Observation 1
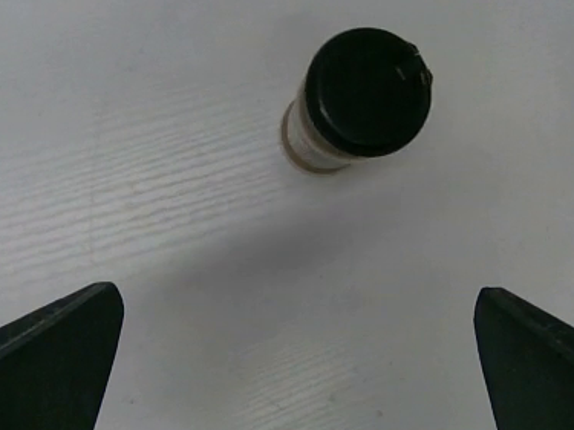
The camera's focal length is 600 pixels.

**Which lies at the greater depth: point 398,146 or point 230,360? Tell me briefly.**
Point 230,360 lies farther out.

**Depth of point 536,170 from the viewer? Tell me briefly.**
The camera is 29.8 cm from point 536,170.

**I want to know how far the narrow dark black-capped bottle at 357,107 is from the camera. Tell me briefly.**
Maybe 17.8 cm.

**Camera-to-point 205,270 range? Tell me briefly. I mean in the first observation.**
28.1 cm, roughly.

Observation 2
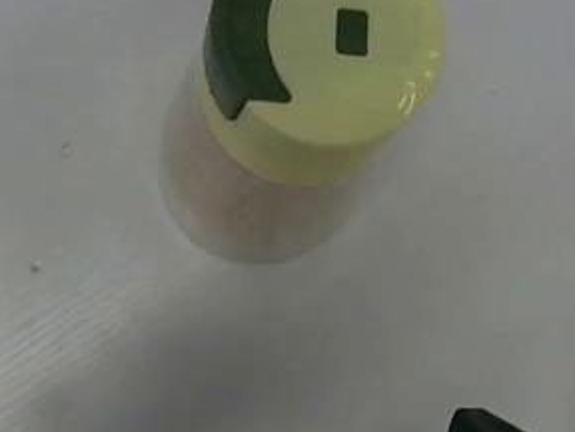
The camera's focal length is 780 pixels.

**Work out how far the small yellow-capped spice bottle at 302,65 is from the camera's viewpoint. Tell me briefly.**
About 15.0 cm from the camera.

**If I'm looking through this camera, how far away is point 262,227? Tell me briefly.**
I'd say 21.3 cm.

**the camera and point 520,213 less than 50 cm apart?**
Yes.

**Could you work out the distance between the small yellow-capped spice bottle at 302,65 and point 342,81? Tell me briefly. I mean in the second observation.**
It's about 0.8 cm.

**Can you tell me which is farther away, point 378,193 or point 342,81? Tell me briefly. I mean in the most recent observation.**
Point 378,193 is deeper.

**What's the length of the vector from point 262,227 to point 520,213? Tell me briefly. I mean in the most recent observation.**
10.2 cm or so.

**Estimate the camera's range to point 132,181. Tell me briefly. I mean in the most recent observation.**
Depth: 24.7 cm.

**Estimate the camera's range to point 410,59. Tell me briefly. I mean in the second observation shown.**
It's roughly 15.5 cm from the lens.

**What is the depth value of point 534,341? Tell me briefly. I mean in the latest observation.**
It's about 26.1 cm away.

